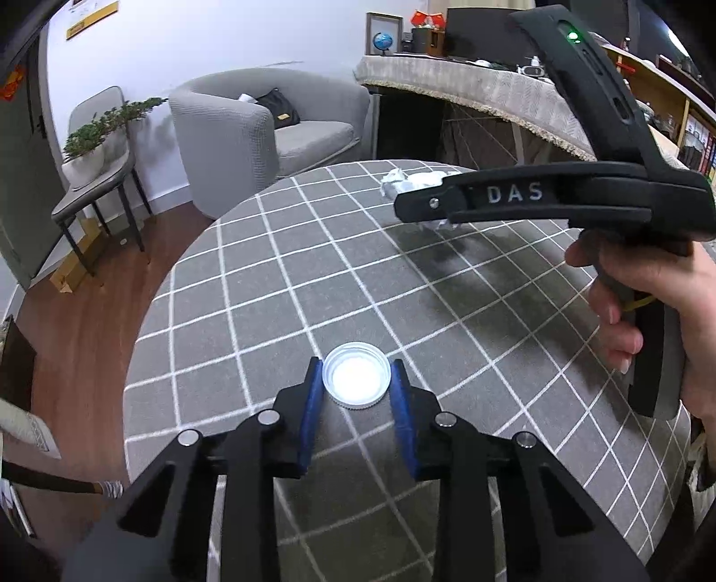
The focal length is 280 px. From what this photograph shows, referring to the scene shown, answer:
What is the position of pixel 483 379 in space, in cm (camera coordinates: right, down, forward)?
(6.7, 4.4, 13.0)

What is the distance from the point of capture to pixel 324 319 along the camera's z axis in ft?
0.503

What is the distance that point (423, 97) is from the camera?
122.5 cm

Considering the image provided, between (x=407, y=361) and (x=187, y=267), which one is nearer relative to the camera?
(x=407, y=361)

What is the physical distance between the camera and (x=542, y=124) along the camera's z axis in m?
0.570

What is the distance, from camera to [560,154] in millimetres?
738

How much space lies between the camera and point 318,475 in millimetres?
99

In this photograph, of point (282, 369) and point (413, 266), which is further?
point (413, 266)

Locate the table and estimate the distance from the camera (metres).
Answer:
(251, 286), 0.168 metres

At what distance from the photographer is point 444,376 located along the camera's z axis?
132mm

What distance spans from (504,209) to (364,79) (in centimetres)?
162.8

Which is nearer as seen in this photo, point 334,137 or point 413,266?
point 413,266

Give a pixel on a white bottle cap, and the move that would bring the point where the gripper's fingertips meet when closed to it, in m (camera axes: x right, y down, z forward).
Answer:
[355,380], offset (0.000, 0.005, -0.004)

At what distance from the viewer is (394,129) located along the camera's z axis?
1.323 metres

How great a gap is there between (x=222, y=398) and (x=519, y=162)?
1296 millimetres

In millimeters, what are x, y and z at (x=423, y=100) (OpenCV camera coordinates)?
(380, -1113, 1233)

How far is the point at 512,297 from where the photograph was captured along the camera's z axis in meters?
0.169

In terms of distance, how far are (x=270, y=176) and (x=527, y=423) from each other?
2.704ft

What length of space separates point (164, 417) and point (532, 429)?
0.627ft
